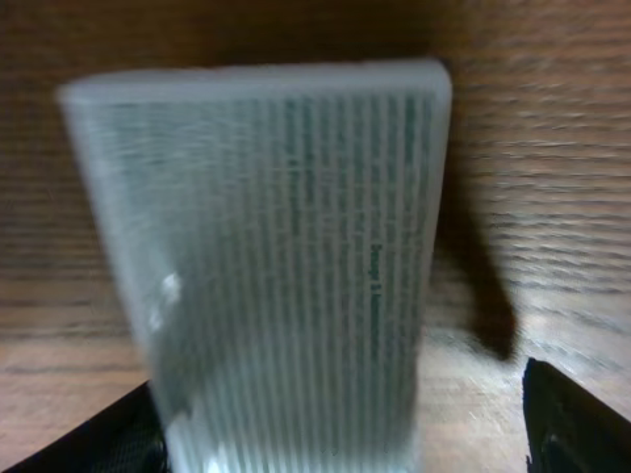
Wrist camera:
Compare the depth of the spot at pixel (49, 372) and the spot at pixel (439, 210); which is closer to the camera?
the spot at pixel (439, 210)
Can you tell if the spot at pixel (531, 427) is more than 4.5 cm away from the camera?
yep
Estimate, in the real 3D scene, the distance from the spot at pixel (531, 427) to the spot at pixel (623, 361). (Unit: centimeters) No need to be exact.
3 cm
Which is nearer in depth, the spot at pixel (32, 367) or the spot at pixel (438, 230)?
the spot at pixel (438, 230)
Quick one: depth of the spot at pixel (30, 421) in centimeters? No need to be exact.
12 cm
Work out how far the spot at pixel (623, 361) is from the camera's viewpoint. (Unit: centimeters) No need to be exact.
10 cm
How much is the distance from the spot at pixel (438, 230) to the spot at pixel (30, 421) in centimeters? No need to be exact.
12 cm
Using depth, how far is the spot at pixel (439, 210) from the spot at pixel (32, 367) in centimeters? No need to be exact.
11 cm
